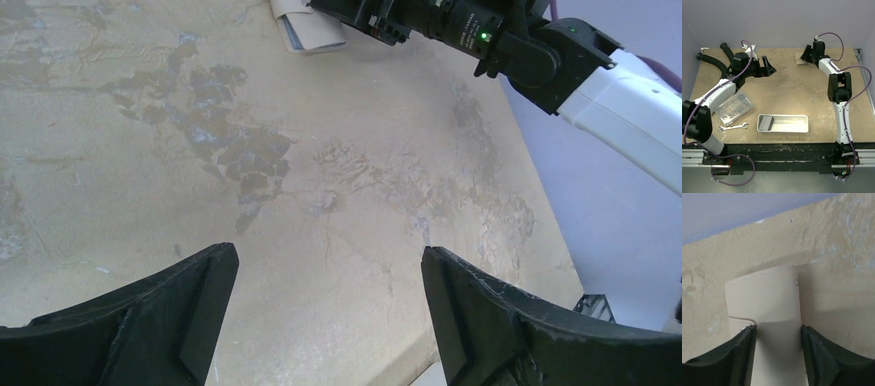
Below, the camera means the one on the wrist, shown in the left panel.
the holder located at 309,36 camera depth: 402 mm
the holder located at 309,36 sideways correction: 34 mm left
